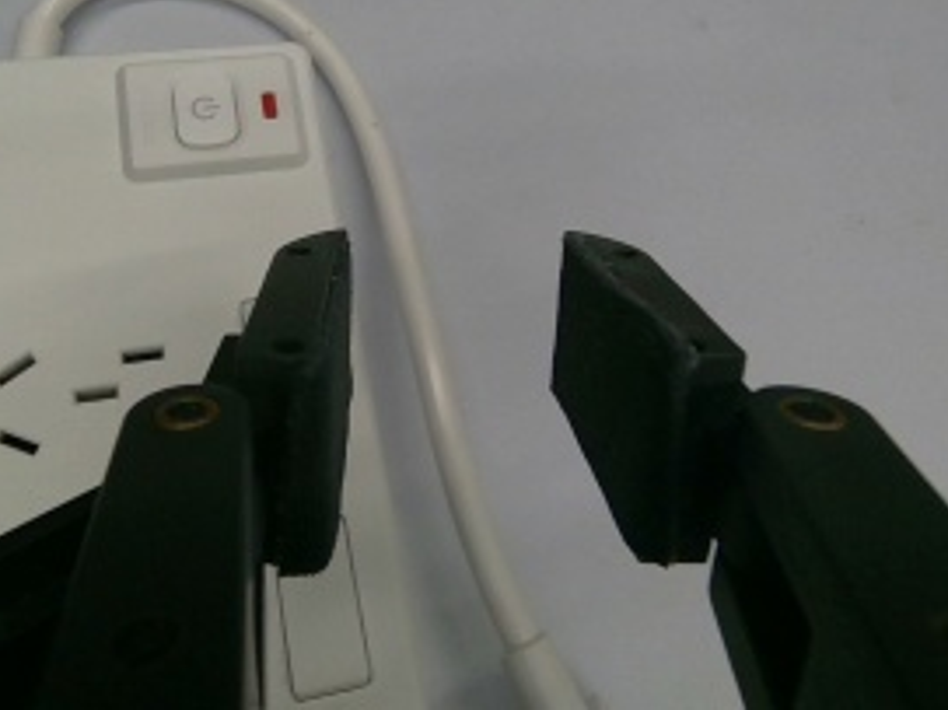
The estimated distance from the switch at (204, 99) to the power strip at (117, 176) is 2.5 centimetres.
Measured across, the switch at (204, 99) comes to 1.3 centimetres.
